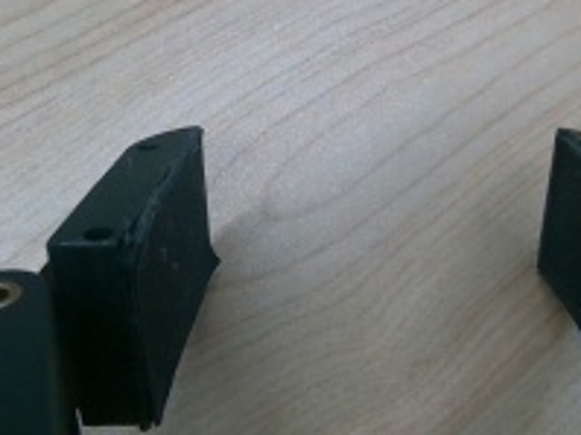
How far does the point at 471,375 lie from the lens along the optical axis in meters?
0.097

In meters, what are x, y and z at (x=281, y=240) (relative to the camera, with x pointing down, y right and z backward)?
(0.004, -0.001, -0.108)

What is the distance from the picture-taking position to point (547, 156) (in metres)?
0.112

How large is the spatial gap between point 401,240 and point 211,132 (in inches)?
1.58

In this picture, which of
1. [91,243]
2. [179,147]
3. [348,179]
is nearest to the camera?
[91,243]

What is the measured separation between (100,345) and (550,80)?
0.309 ft

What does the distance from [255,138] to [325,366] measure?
0.043 metres

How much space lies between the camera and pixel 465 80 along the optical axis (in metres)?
0.120

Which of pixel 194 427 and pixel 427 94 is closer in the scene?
pixel 194 427

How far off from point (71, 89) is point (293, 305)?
0.060m

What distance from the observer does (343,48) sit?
12.4 centimetres

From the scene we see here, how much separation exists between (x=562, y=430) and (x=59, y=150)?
97 millimetres

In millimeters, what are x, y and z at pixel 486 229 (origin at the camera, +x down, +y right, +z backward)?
(2, 34, -107)

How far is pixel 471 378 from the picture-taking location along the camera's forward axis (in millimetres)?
97

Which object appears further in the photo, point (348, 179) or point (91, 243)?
point (348, 179)

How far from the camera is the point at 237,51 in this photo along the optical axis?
125 millimetres

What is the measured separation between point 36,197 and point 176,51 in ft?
0.126

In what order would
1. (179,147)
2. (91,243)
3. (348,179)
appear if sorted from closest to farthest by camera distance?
(91,243), (179,147), (348,179)

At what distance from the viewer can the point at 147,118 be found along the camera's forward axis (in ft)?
0.392

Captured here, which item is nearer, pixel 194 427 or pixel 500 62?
pixel 194 427

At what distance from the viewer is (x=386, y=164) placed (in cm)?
11.3

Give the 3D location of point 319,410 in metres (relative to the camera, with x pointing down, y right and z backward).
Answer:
(0.029, 0.005, -0.096)

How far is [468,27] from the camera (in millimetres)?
125
